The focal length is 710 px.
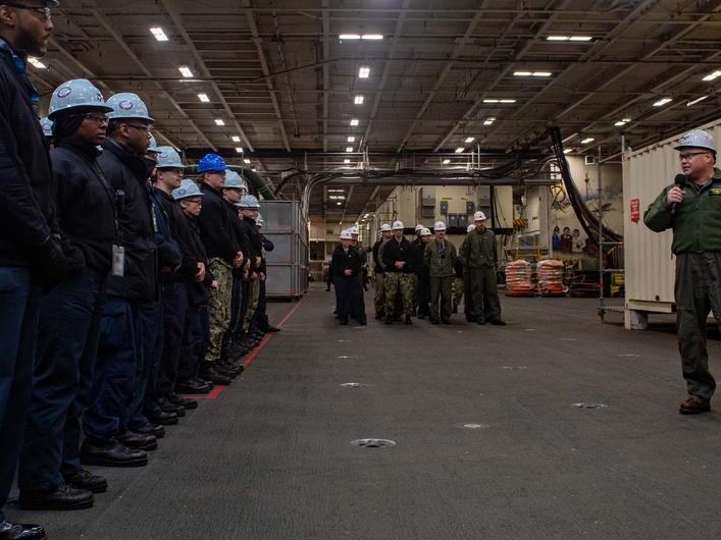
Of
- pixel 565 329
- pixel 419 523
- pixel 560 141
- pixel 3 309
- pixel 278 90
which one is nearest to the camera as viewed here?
pixel 3 309

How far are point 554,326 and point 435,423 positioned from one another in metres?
8.36

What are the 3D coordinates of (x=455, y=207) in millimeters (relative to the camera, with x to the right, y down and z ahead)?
(3608, -2387, 27068)

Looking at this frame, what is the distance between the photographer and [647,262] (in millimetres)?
11529

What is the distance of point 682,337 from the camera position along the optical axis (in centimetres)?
521

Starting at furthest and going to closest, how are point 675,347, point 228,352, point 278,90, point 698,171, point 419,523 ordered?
point 278,90 > point 675,347 > point 228,352 > point 698,171 > point 419,523

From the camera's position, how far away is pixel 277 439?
4.43 meters

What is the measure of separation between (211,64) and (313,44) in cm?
310

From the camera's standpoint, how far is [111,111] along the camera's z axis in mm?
3781

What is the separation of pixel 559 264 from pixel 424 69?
9.01m

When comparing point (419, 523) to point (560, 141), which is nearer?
point (419, 523)

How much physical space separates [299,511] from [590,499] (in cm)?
130

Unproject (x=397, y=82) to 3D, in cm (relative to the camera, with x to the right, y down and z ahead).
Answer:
(108, -554, 2092)

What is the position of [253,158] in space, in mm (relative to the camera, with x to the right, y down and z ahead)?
(-4553, -4750, 30254)

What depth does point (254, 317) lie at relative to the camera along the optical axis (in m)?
11.2

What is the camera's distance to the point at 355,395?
19.7 ft

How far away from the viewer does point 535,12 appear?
15565 mm

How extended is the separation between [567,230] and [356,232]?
17.4 metres

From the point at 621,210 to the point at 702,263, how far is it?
89.4ft

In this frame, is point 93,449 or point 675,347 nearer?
point 93,449

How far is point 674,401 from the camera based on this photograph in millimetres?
5527

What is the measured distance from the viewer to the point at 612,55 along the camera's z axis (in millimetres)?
19284

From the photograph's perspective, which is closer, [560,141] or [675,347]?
[675,347]
